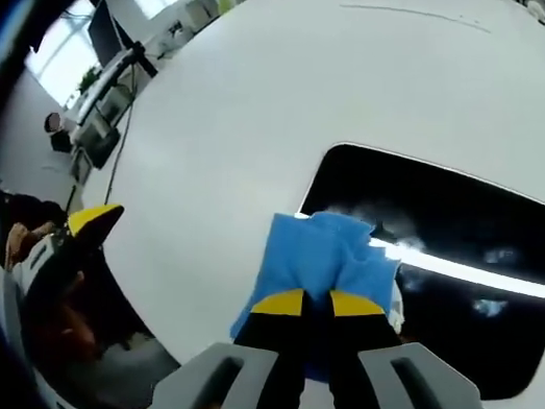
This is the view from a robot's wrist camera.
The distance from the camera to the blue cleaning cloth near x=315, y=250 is 11.2 cm.
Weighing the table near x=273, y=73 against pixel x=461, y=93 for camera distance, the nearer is pixel x=461, y=93.
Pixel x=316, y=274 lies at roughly 10.8 cm from the camera.
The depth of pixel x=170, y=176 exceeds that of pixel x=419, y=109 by 9.2 cm.
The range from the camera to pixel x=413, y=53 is 17.6 cm.
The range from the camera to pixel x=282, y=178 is 17.8 cm.
